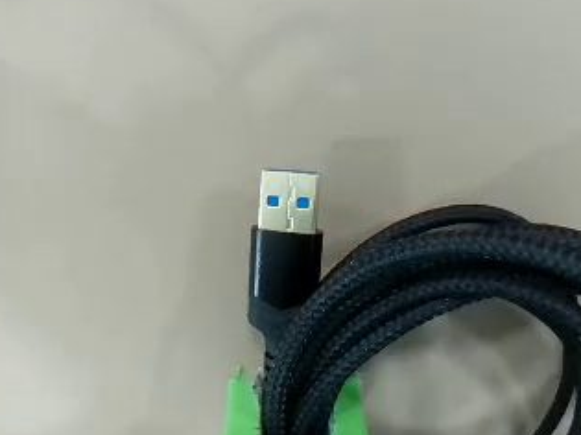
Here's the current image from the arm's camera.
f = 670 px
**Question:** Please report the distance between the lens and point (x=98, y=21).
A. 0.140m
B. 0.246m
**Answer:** A. 0.140m

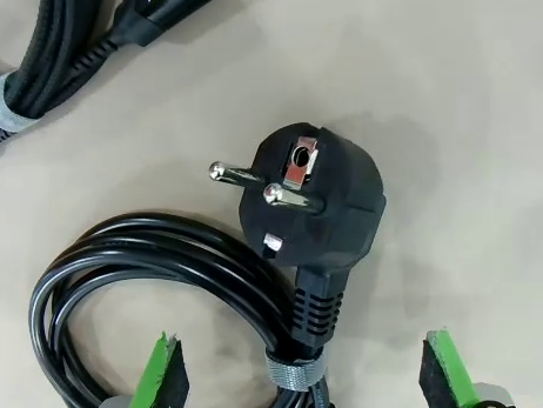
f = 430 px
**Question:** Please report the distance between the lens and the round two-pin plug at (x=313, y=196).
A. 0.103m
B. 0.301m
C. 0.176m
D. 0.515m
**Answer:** A. 0.103m

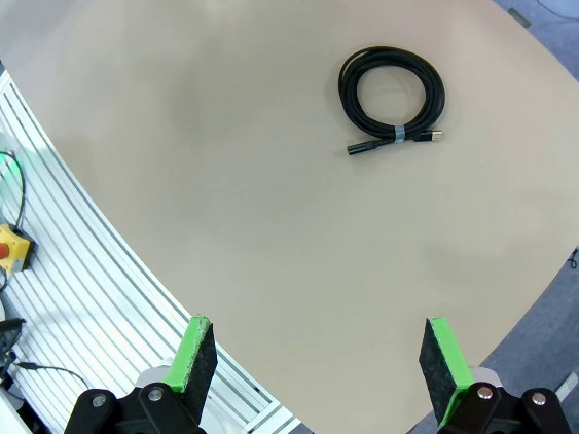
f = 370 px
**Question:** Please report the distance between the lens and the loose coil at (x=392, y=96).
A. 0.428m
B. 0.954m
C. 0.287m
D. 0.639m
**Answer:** A. 0.428m

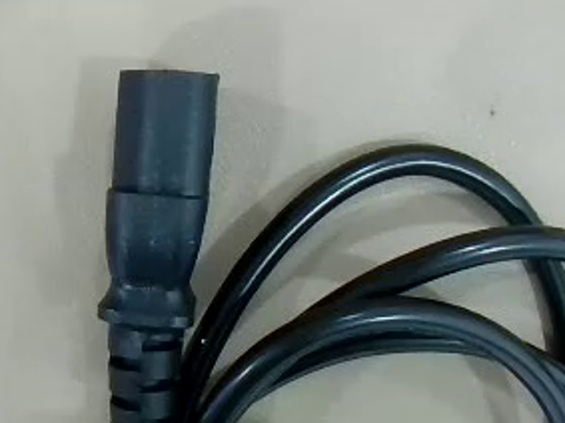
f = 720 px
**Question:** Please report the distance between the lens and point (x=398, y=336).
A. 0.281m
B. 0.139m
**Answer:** B. 0.139m

